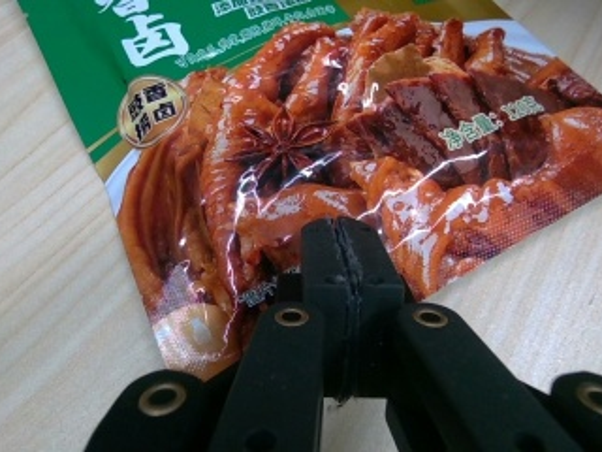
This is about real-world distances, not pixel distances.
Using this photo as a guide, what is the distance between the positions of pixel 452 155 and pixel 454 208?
0.66 inches

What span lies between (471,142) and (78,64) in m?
0.134

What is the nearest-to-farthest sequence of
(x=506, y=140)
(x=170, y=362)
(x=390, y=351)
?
(x=390, y=351)
(x=170, y=362)
(x=506, y=140)

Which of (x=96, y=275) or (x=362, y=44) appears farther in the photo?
(x=362, y=44)

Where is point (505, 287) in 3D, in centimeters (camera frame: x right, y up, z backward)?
(5.8, -1.7, -11.6)

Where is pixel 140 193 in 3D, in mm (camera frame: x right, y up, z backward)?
(-48, 10, -122)

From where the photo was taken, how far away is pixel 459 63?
0.459 ft

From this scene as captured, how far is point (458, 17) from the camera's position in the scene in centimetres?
15.3

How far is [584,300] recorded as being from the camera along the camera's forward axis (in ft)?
0.376

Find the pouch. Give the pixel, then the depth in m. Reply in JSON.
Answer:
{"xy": [324, 142], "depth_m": 0.123}

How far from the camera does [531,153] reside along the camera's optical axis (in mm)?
125

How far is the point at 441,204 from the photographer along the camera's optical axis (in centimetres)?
11.7

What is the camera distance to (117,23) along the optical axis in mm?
144

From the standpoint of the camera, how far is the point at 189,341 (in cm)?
10.3

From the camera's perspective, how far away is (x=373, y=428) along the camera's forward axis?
101 mm

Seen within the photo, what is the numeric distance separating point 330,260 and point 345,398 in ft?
0.087

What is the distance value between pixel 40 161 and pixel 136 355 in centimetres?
7.4

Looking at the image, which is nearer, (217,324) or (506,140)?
(217,324)
